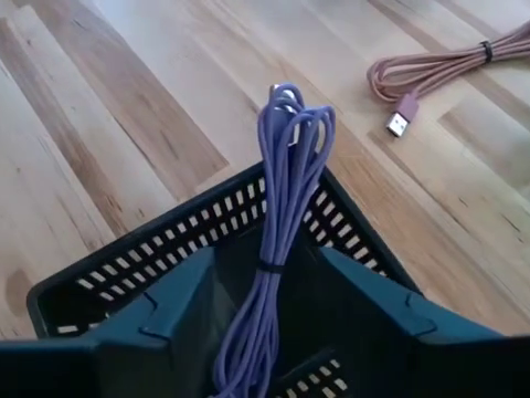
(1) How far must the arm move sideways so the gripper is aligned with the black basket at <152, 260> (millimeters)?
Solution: Left: 56 mm.
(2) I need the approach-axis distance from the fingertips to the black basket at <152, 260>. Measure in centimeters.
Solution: Approx. 7.3 cm.
